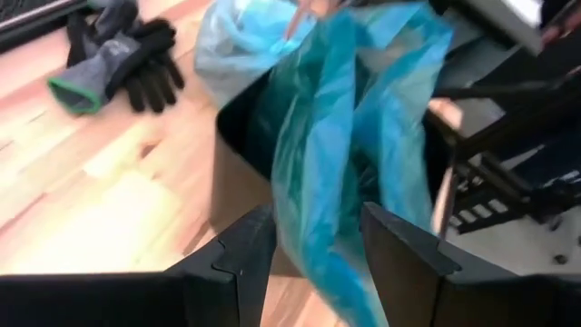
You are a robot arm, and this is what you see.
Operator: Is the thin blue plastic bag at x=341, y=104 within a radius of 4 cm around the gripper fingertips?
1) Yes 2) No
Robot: 2)
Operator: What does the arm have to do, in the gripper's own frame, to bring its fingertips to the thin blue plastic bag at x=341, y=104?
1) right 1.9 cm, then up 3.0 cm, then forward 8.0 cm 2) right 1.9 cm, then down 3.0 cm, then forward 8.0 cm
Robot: 1)
